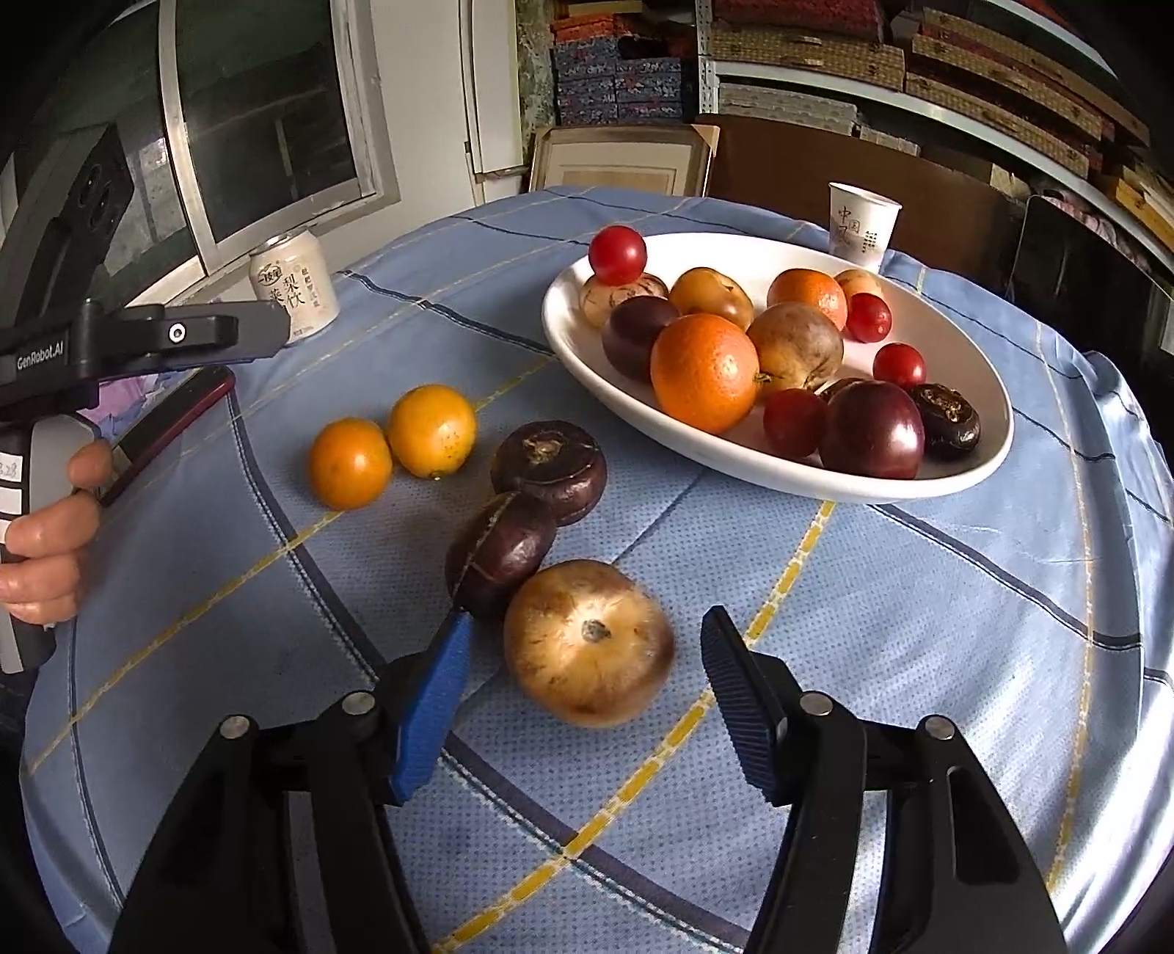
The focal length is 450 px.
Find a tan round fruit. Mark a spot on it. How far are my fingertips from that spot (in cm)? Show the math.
Where the fingertips would meet: pixel (594, 625), depth: about 12.9 cm
Tan round fruit: pixel (588, 641), depth: about 10.4 cm
Forward = object depth - fingertip depth = 10.4 - 12.9 = -2.5 cm
Right of the fingertips: about -0.1 cm
Down from the fingertips: about -0.3 cm
Distance = sqrt(forward^2 + right^2 + down^2) = sqrt((-2.5)^2 + (-0.1)^2 + (-0.3)^2) = 2.5 cm
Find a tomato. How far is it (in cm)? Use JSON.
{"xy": [617, 253], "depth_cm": 19.0}
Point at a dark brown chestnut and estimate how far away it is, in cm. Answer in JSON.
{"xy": [556, 461], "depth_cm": 15.2}
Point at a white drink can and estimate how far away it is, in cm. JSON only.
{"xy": [287, 269], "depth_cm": 24.8}
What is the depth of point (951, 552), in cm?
13.9
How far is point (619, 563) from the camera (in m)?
0.148
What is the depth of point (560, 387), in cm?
21.6
